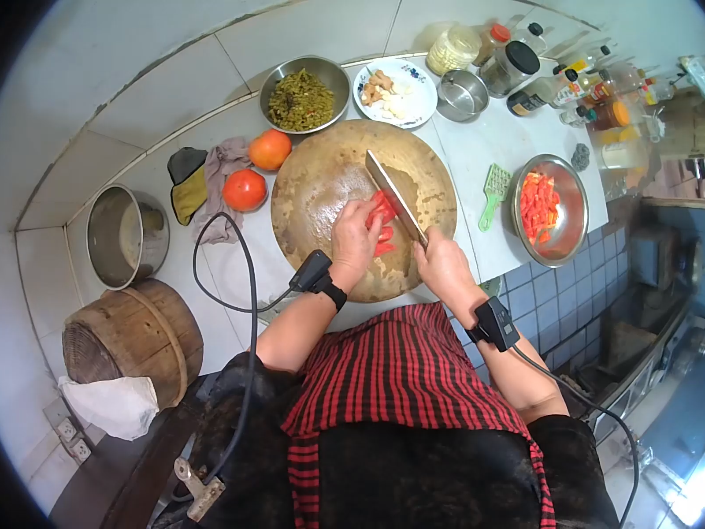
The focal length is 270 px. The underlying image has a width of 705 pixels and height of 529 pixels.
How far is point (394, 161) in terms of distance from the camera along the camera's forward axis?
50.7 cm

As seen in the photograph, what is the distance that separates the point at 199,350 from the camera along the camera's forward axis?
0.583 metres

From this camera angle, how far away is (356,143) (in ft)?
1.640

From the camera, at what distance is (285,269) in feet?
1.921

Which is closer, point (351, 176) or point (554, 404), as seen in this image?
point (554, 404)

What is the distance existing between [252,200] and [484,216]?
1.711 ft

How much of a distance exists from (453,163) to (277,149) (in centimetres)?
39.2

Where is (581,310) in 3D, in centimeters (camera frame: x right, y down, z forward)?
(177.2, 36.8, 153.3)

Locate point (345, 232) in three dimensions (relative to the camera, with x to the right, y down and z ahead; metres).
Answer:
(-0.011, -0.052, 0.442)

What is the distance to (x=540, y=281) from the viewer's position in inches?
56.98

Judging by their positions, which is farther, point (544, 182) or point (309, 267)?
point (544, 182)

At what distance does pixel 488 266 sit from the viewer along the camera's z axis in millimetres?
602

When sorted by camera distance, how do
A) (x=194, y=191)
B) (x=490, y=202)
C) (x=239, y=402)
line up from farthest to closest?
(x=490, y=202) > (x=194, y=191) > (x=239, y=402)

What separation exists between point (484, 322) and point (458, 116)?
467mm

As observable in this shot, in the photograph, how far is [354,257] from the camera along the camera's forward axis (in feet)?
1.470

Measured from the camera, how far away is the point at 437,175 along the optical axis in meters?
0.511

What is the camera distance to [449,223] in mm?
528

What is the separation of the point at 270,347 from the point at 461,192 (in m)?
0.516

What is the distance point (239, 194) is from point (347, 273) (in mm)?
270

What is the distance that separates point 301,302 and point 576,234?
735 millimetres

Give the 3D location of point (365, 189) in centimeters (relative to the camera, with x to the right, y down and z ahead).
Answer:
(2.3, -14.5, 51.4)

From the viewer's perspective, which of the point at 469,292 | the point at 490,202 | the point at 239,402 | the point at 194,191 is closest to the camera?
the point at 239,402

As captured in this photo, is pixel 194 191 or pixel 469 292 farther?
pixel 194 191
